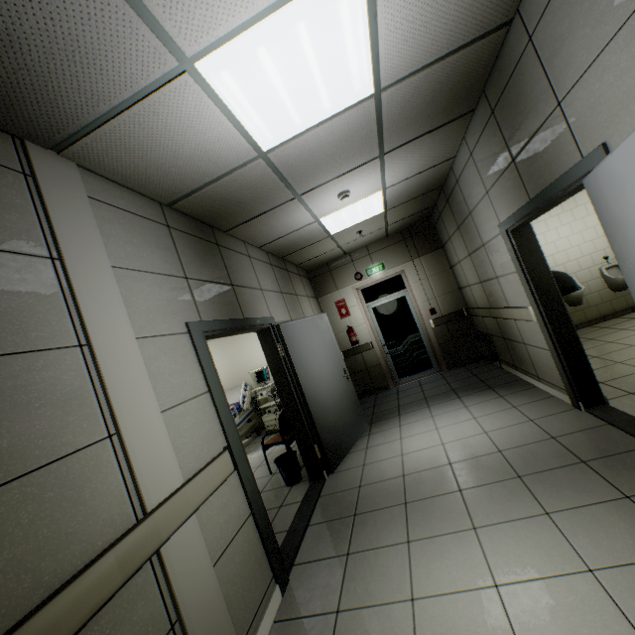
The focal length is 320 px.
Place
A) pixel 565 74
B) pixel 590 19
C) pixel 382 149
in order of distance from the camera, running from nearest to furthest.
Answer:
pixel 590 19 < pixel 565 74 < pixel 382 149

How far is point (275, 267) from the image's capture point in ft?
17.4

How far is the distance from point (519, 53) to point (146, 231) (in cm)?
304

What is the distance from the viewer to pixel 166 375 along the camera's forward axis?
2119 millimetres

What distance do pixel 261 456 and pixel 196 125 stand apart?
17.8 feet

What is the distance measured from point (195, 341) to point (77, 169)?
4.45ft

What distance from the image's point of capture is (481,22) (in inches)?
83.0

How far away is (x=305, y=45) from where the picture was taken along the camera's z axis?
70.8 inches

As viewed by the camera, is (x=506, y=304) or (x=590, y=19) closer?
(x=590, y=19)

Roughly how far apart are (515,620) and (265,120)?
3331mm

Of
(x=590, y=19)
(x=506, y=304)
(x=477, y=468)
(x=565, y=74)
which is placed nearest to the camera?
(x=590, y=19)

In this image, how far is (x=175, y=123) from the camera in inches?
78.7

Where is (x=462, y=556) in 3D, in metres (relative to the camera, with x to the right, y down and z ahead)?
(0.98, 1.61, 2.14)

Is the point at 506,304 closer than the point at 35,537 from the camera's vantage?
No

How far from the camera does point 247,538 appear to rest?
7.48 ft

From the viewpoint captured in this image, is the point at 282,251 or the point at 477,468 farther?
the point at 282,251

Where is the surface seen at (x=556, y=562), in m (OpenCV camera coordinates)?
(1.40, 1.43, 1.86)

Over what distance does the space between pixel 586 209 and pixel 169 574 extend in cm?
853

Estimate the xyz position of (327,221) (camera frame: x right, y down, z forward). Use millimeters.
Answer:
(157, -1447, 4797)

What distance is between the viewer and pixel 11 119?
160 cm

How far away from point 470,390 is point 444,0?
4.92m

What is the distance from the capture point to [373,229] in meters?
6.19

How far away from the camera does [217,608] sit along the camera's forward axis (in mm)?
1796
